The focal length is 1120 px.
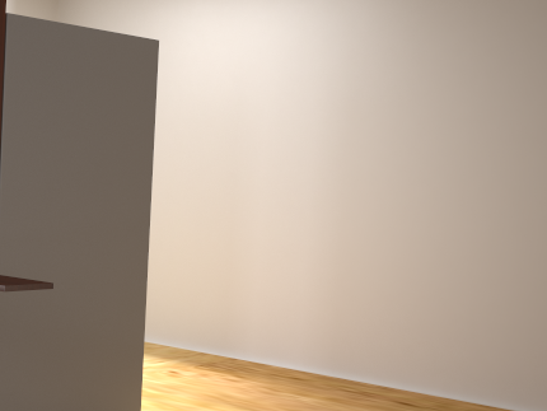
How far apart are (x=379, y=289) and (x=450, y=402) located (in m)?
0.79

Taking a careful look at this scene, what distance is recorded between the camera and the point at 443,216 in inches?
251

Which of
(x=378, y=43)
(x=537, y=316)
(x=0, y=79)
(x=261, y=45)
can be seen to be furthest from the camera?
(x=261, y=45)

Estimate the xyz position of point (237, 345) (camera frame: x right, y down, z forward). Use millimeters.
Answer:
(-234, 894, 7187)

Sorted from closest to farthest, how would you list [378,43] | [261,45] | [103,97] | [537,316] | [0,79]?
1. [0,79]
2. [103,97]
3. [537,316]
4. [378,43]
5. [261,45]

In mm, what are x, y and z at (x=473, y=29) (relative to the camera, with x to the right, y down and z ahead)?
(1078, -952, 6271)

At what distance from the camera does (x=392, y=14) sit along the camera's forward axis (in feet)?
21.5

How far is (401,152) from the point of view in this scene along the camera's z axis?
257 inches

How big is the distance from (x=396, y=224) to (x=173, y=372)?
1.54 meters

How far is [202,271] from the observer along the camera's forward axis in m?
7.36

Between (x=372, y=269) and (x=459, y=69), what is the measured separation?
124cm

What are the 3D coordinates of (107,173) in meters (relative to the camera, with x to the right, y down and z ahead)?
(-0.73, -0.14, 4.89)

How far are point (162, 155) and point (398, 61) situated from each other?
186 cm

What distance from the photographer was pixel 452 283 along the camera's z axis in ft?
20.8

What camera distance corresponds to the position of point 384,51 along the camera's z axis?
6.59 meters

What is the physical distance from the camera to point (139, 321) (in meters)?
5.12

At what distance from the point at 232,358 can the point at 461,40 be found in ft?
7.93

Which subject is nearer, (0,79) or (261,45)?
(0,79)

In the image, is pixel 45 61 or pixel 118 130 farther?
pixel 118 130

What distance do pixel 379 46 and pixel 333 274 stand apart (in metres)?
1.36

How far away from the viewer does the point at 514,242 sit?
612 cm

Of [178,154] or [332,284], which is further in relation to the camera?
[178,154]

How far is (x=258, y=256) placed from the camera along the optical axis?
23.3 ft
